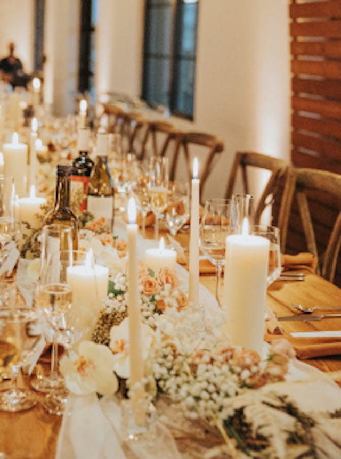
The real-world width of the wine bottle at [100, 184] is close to 0.06m.
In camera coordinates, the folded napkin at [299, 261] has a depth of 2.57m.
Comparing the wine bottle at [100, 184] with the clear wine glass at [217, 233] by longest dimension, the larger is the wine bottle.
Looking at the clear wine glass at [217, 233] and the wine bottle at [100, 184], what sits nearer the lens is the clear wine glass.
